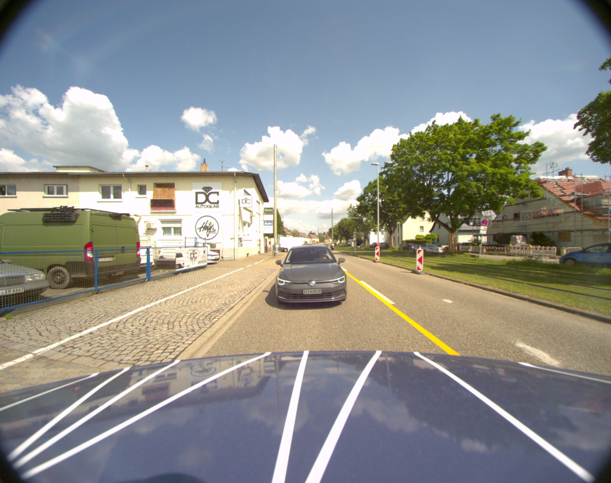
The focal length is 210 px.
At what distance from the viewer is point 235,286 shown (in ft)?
26.2

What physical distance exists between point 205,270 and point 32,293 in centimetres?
735

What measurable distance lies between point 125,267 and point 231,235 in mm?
10014

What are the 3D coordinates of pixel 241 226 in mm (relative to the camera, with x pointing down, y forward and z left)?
(-1481, 18899, 5708)

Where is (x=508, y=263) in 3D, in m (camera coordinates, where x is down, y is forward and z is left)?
(1.31, 14.58, -13.73)

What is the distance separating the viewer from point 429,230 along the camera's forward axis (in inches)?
2348

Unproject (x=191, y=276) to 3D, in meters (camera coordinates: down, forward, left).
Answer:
(1.54, 10.11, 5.44)

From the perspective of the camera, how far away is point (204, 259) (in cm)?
1219

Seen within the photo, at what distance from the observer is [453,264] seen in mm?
15565

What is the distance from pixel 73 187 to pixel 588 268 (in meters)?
35.5

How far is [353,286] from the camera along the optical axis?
7819 mm

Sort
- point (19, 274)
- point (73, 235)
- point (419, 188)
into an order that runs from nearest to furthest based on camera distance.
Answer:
point (19, 274) → point (73, 235) → point (419, 188)

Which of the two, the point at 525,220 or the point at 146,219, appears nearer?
the point at 146,219

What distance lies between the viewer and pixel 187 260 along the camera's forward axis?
415 inches

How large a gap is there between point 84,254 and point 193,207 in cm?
1203

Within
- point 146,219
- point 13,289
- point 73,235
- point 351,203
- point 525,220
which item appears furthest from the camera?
point 351,203

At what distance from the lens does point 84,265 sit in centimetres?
573

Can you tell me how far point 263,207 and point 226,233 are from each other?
446 inches

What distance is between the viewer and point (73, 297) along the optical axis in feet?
20.8

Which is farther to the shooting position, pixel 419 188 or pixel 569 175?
pixel 569 175

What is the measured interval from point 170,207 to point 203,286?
13.1 m

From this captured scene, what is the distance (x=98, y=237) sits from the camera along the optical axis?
23.1ft

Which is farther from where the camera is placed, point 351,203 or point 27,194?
point 351,203
